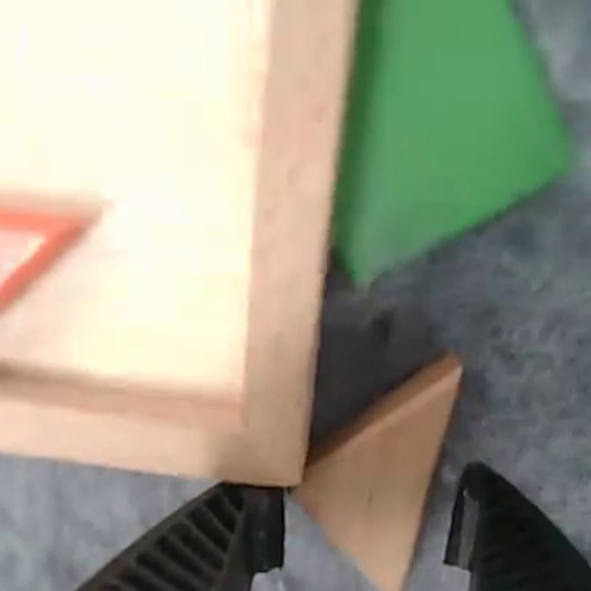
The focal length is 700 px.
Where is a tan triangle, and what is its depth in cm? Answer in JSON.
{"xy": [380, 468], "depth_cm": 11.9}
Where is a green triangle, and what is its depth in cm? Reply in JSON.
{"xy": [444, 125], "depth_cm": 9.6}
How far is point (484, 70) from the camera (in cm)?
9.3
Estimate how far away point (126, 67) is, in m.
0.10
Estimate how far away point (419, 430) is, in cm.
11.5
